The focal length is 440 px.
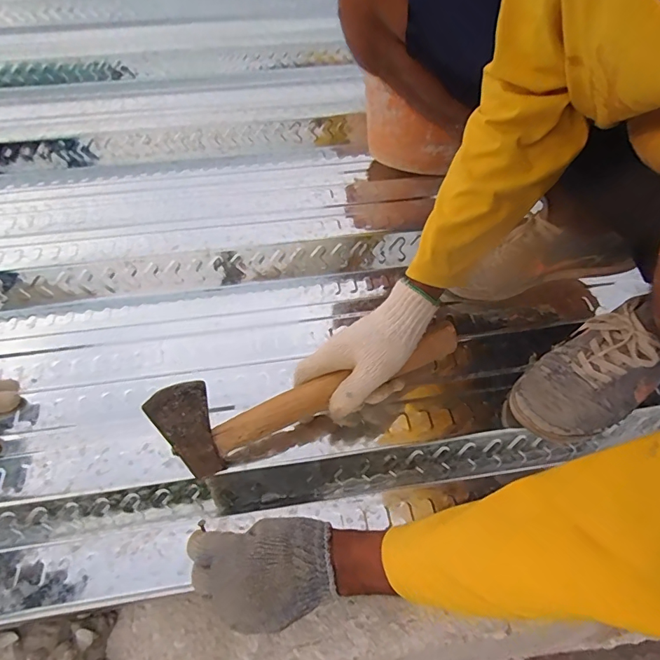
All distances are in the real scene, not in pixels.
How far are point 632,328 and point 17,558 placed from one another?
74.2 centimetres

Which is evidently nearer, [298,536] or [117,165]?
[298,536]

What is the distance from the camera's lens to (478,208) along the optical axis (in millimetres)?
452

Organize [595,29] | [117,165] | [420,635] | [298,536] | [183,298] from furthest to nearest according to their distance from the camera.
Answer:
1. [117,165]
2. [183,298]
3. [420,635]
4. [298,536]
5. [595,29]

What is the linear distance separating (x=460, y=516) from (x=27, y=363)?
2.032 ft

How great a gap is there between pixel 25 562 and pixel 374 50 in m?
0.727

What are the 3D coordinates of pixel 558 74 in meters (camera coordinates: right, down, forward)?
(0.192, -0.215, 0.374)

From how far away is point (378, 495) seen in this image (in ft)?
1.755

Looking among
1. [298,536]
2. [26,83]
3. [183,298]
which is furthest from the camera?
[26,83]

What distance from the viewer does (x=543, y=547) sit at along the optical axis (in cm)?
29.0

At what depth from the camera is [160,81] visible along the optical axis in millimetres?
1075

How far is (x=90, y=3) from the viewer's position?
51.00 inches

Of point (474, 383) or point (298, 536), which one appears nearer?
point (298, 536)

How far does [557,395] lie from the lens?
0.524 meters

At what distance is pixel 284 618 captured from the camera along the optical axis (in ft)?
1.375

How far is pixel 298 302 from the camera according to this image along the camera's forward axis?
0.713 meters

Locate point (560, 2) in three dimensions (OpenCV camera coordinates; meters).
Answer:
(0.168, -0.238, 0.322)

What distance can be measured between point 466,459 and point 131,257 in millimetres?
569

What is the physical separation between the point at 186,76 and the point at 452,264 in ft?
3.144

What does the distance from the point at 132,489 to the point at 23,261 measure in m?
0.428

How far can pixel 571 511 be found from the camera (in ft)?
0.955

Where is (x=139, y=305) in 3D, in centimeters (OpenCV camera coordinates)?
(-30.5, -3.9, 71.0)

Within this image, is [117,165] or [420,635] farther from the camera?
[117,165]
